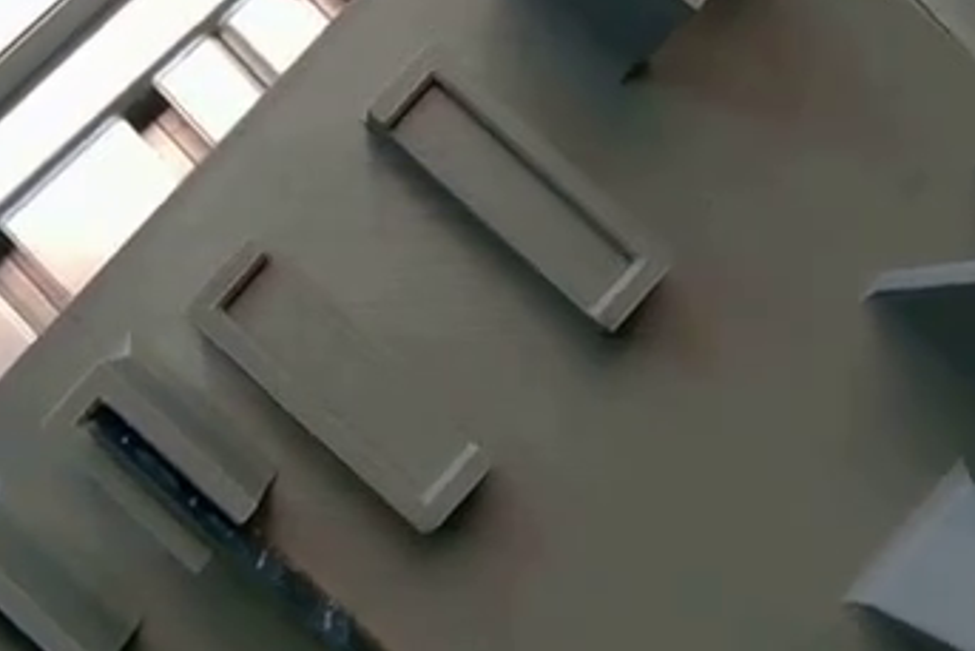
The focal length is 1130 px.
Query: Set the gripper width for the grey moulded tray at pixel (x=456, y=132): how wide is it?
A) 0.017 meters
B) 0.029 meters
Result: A
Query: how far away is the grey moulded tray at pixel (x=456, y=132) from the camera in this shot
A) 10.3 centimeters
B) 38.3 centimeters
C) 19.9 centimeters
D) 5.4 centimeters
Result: C
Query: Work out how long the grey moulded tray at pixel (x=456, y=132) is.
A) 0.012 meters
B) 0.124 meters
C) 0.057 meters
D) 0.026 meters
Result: C
